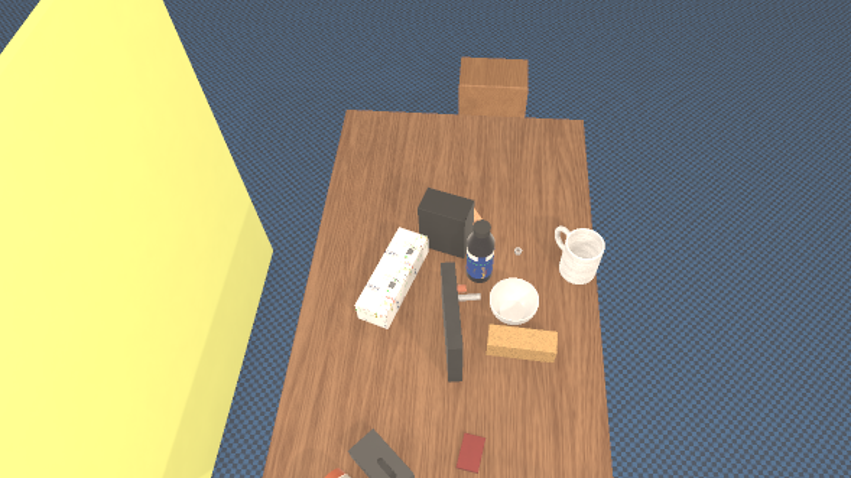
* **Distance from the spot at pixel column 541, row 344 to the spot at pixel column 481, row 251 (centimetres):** 18.6
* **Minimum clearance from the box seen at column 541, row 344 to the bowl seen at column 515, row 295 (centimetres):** 0.8
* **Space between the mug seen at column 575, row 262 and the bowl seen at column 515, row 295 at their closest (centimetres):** 8.0
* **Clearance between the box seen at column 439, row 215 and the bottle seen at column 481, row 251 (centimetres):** 1.6
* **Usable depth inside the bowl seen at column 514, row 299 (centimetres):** 4.3
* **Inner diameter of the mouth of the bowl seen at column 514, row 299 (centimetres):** 8.4
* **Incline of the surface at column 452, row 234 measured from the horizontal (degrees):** 90
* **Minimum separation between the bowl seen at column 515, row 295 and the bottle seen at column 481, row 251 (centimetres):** 3.5
